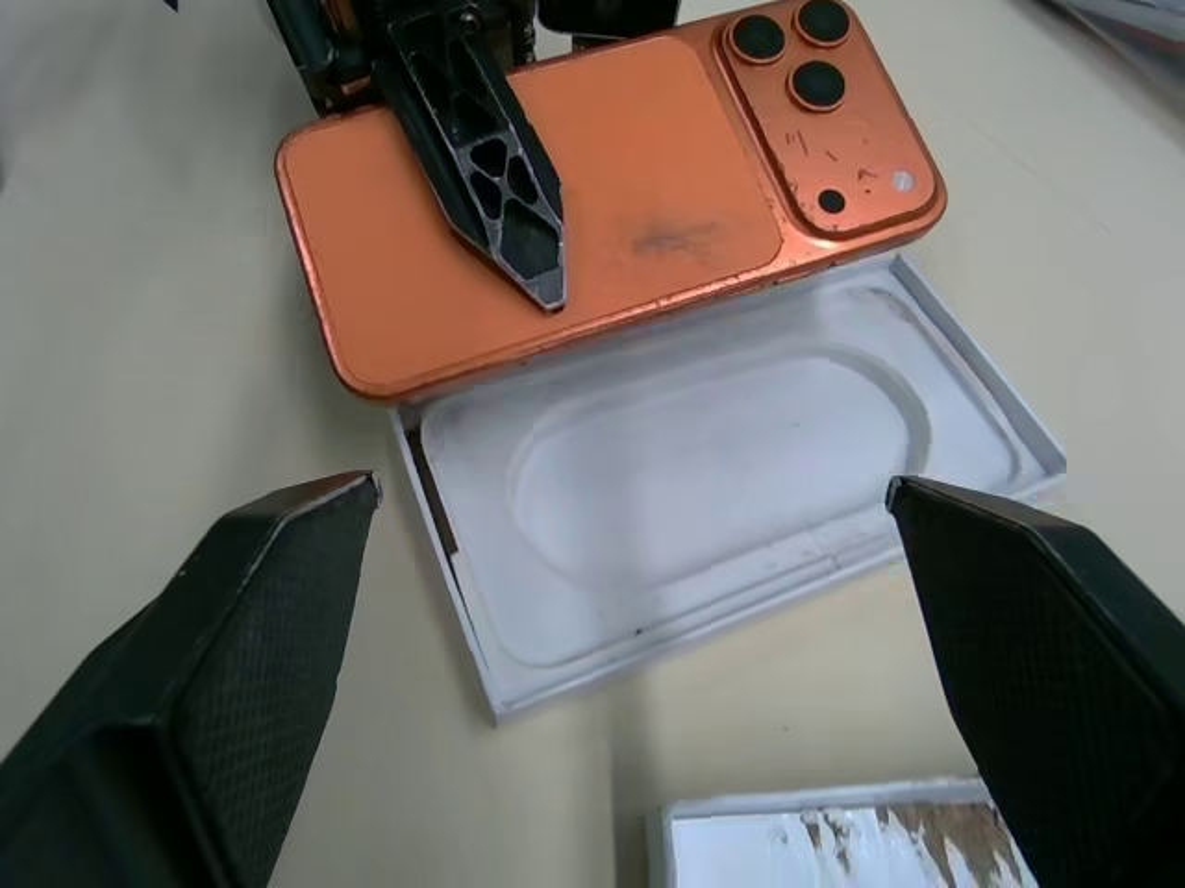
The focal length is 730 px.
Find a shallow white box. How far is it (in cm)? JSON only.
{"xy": [632, 494], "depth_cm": 20.7}
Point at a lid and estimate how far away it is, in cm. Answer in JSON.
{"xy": [1060, 655], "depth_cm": 6.6}
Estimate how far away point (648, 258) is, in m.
0.179
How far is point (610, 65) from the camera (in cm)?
19.0
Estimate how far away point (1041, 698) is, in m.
0.068
